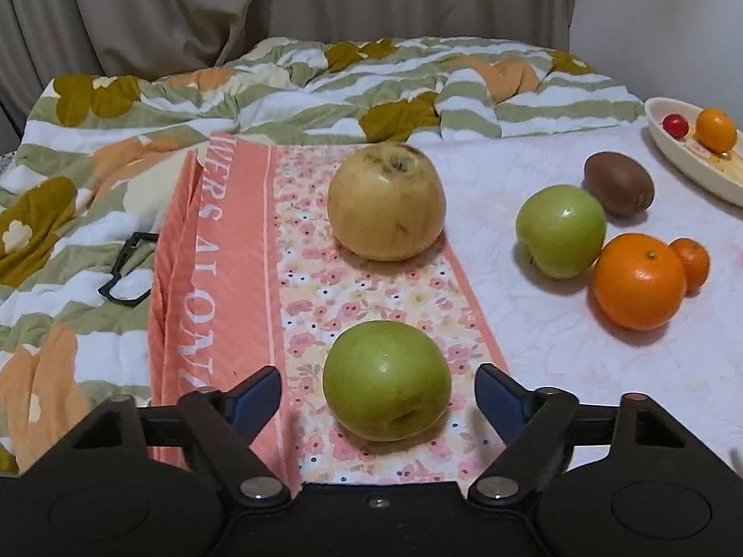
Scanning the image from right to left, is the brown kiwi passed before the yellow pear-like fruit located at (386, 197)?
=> Yes
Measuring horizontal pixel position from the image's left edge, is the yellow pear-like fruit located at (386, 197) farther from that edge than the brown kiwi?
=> No
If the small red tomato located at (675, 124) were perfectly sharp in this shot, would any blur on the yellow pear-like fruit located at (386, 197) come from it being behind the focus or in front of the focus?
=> In front of the focus
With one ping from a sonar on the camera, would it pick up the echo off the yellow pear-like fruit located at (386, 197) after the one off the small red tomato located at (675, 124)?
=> No
